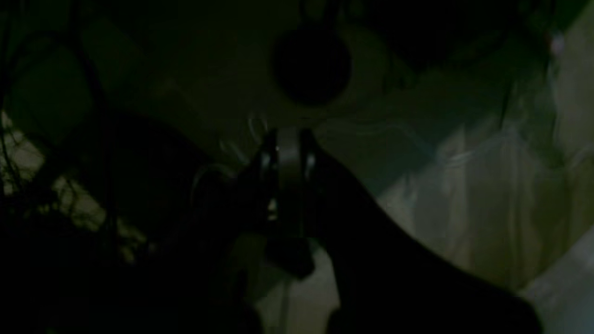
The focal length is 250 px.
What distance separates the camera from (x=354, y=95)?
0.377 metres

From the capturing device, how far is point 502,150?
0.403 meters

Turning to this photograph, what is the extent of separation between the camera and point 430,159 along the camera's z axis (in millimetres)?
398

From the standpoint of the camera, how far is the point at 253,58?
1.158 feet
